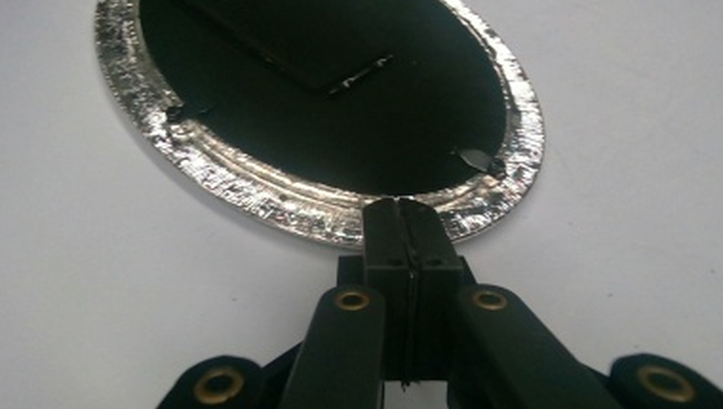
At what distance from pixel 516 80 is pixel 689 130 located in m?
0.069

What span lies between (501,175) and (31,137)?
0.139 metres

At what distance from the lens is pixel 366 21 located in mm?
149

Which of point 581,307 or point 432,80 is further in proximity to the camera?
point 432,80

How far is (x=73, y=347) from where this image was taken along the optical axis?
94mm

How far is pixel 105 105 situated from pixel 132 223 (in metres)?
0.043

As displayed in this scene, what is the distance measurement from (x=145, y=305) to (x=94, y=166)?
0.047 meters

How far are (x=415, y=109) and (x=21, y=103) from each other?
0.400 feet

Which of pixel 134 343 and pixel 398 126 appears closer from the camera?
pixel 134 343

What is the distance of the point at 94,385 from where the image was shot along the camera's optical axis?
91 millimetres

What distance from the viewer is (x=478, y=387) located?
0.062 m

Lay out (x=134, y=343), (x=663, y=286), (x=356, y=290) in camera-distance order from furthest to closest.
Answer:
1. (x=663, y=286)
2. (x=134, y=343)
3. (x=356, y=290)

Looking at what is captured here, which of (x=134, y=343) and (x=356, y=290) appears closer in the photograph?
(x=356, y=290)

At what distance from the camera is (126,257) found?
10.6cm

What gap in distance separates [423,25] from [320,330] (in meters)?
0.125

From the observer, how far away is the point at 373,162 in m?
0.107

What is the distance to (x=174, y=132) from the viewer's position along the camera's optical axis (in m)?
0.103

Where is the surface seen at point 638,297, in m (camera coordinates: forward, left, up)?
(0.114, -0.077, -0.026)

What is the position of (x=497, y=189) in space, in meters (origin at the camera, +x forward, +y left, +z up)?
(0.118, -0.039, 0.004)

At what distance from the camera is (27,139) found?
0.397ft

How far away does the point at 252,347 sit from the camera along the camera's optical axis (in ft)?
0.320

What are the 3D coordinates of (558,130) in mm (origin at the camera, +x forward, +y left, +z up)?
(143, -68, 26)

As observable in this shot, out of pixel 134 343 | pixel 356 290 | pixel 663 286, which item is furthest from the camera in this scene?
pixel 663 286
